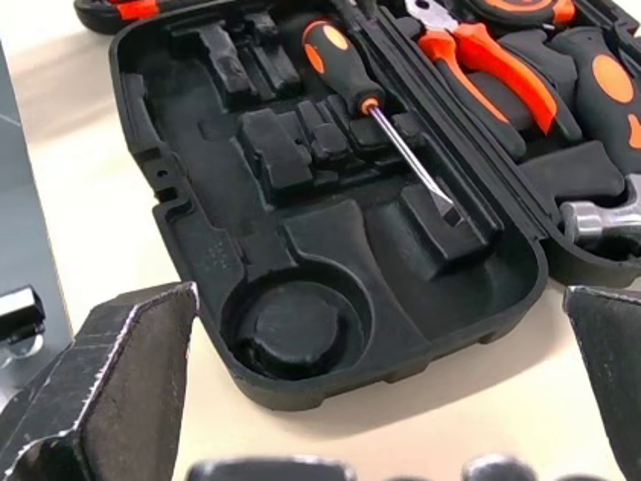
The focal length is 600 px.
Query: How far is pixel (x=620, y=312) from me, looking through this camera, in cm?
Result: 8.4
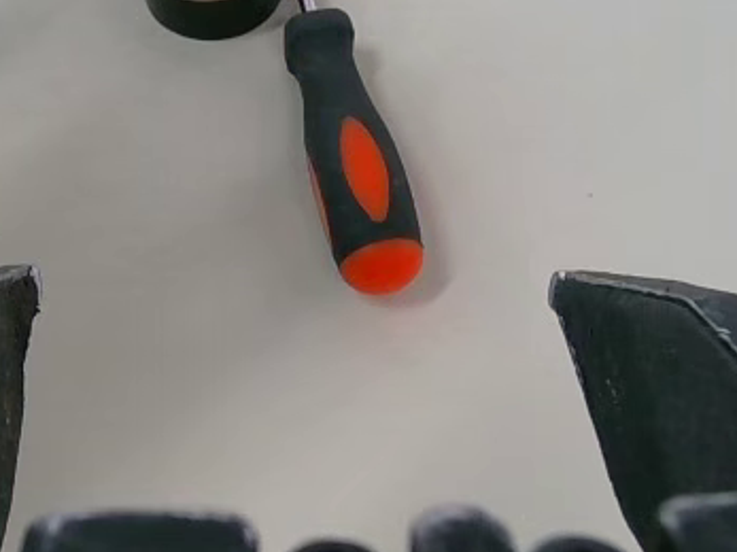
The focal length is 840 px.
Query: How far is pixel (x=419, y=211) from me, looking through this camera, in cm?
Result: 24.5
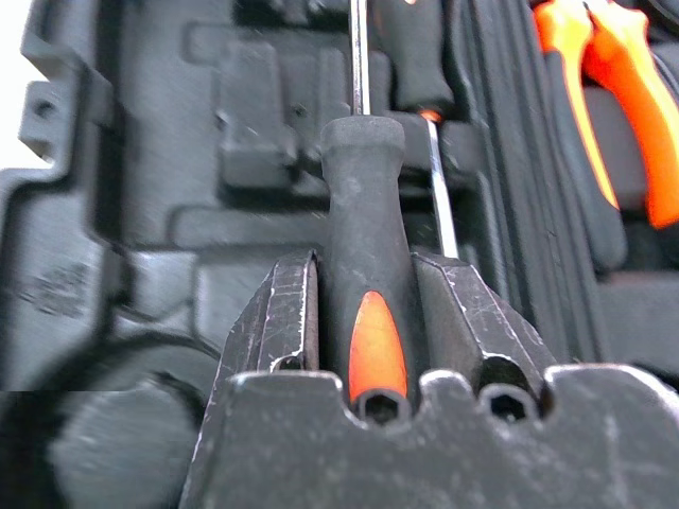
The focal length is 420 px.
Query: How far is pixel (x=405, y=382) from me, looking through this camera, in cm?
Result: 7.0
